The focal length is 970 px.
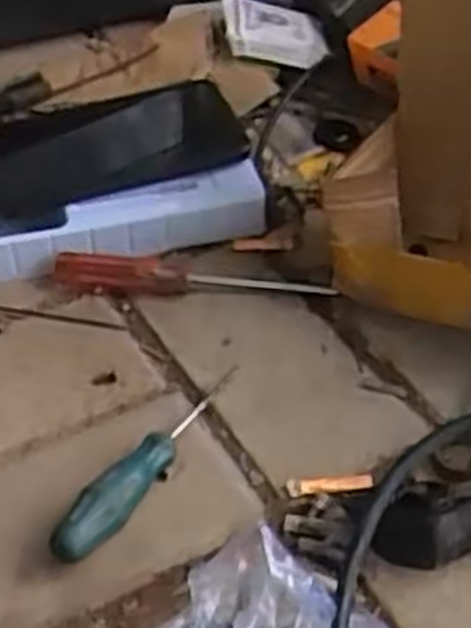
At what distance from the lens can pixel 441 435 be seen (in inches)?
17.76

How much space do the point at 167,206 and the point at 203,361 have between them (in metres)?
0.113

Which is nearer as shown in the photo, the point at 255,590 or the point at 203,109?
the point at 255,590

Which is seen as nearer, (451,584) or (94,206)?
(451,584)

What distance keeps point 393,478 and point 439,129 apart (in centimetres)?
24.1

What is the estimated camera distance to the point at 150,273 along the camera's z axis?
57.8 cm

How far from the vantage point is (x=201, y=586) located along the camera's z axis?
42.2 centimetres

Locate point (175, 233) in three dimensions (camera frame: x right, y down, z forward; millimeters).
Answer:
(-37, -49, 607)

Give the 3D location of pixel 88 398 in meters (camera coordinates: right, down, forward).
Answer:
(-0.079, 0.045, 0.524)

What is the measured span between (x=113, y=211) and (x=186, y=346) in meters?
0.101

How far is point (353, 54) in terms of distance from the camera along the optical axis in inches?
27.63

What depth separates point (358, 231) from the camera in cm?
55.3

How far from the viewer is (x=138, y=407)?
51.9 cm

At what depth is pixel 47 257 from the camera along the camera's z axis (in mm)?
584

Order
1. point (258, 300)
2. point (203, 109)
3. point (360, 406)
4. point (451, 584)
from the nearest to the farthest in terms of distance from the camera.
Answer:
point (451, 584) → point (360, 406) → point (258, 300) → point (203, 109)

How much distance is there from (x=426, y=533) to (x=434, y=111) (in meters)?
0.268

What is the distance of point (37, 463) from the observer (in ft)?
1.614

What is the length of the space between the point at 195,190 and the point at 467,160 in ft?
0.548

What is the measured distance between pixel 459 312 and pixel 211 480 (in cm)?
16.3

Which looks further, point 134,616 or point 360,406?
point 360,406

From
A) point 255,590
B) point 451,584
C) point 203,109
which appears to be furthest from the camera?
point 203,109

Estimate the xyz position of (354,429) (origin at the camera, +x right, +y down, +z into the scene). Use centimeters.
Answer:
(6.2, 6.0, 50.2)

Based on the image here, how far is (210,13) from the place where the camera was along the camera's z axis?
28.76 inches
